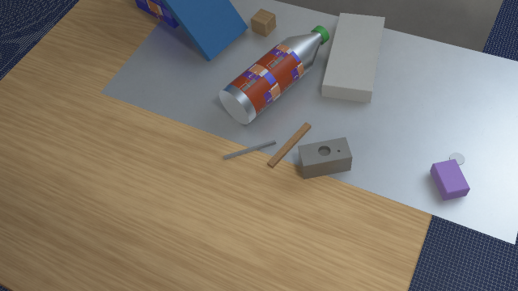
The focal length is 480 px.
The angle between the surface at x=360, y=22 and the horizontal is 0°.
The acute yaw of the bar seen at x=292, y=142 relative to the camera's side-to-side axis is 49°.
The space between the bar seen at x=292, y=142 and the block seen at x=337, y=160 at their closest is 2.0 cm.
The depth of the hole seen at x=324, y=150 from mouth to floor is 0.9 cm.
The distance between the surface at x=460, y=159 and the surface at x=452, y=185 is 6.2 cm.
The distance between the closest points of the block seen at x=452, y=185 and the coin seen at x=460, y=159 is 0.6 cm.
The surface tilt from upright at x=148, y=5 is 0°.
